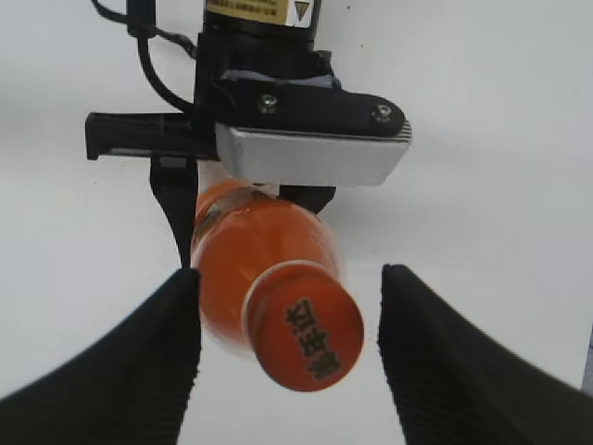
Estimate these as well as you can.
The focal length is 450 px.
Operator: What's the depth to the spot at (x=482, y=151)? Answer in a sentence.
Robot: Seen from the camera, the spot at (x=482, y=151) lies at a depth of 15.8 inches.
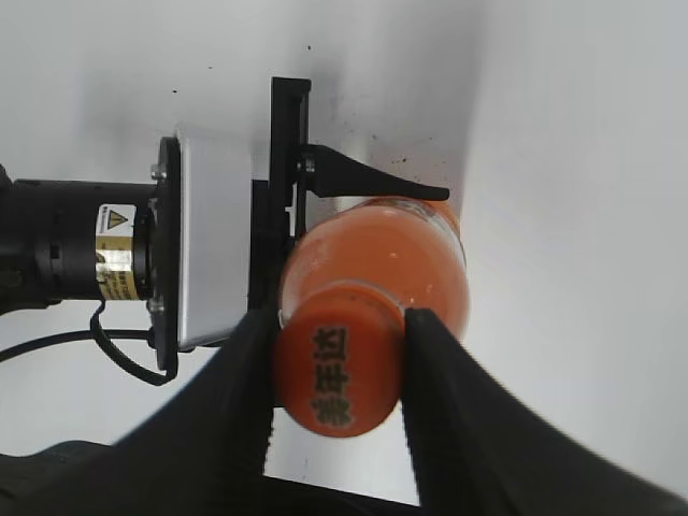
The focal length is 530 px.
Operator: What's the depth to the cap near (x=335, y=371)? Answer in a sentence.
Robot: Seen from the camera, the cap near (x=335, y=371) lies at a depth of 4.2 inches.
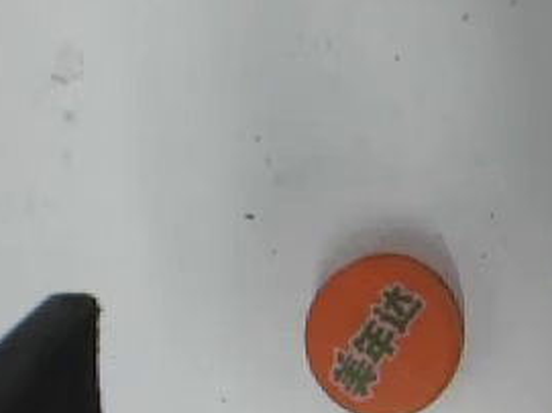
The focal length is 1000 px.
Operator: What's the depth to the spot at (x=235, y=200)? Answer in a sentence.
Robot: Seen from the camera, the spot at (x=235, y=200) lies at a depth of 7.7 inches.
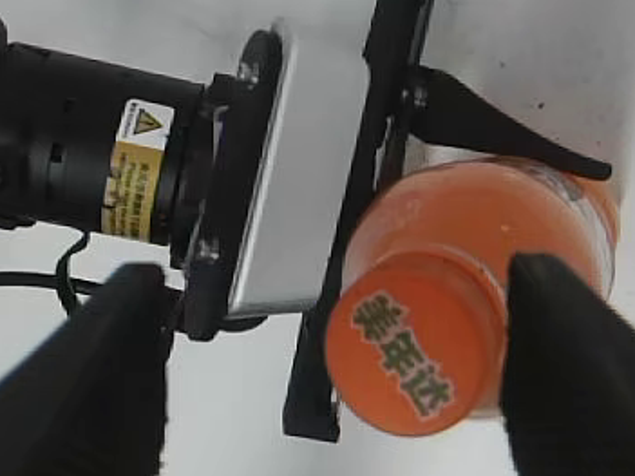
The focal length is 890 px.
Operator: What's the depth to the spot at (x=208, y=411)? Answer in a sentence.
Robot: Seen from the camera, the spot at (x=208, y=411) lies at a depth of 17.0 inches.
